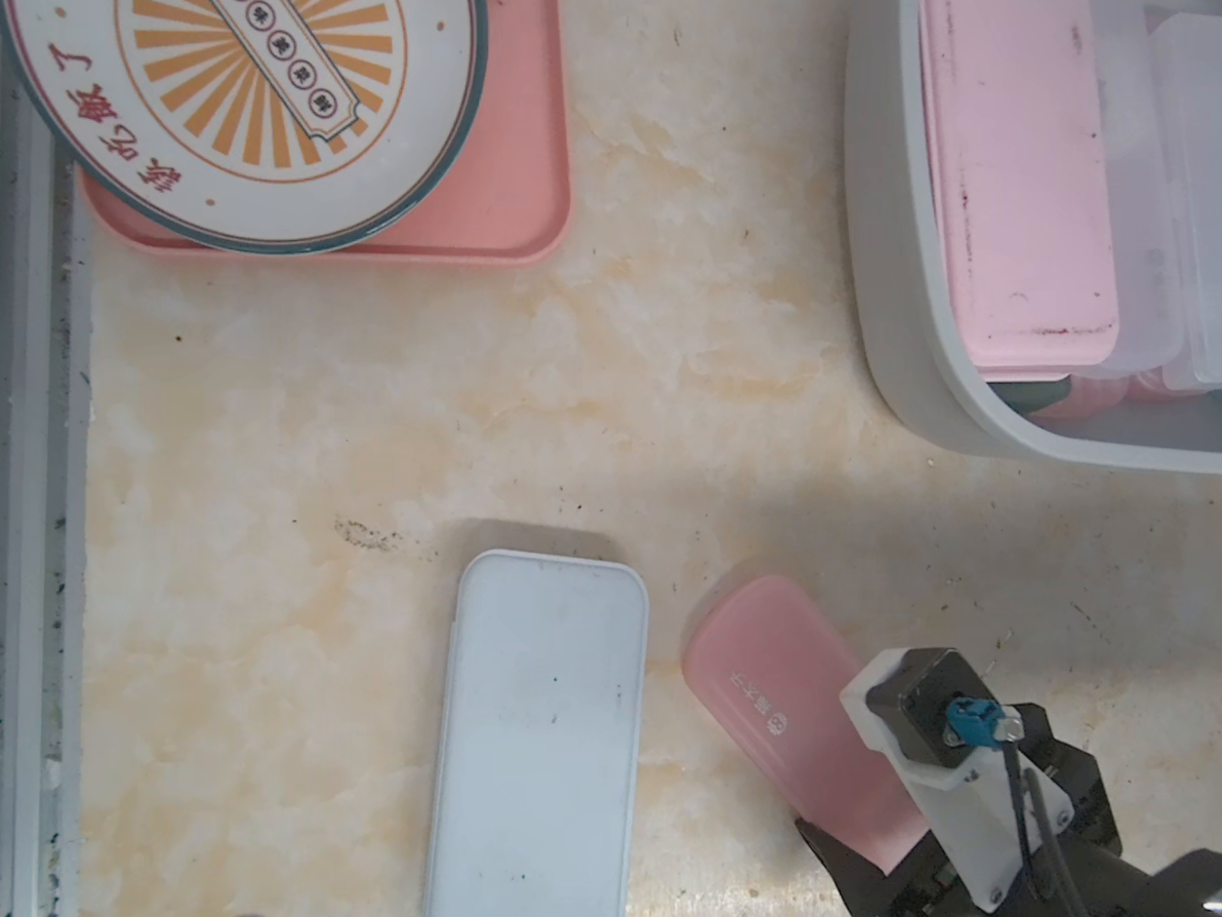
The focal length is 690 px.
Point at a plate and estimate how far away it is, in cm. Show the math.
Pixel: (252, 43)
Opposite edges: (22, 74), (483, 74)
Size in the image = 483 - 22 = 461 px
Actual size ~ 19.2 cm
Depth = focal length * actual size / size in the image = 690 * 19.2 / 461 = 28.7 cm
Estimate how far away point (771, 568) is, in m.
0.367
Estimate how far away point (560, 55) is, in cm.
35.4
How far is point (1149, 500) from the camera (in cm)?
41.7
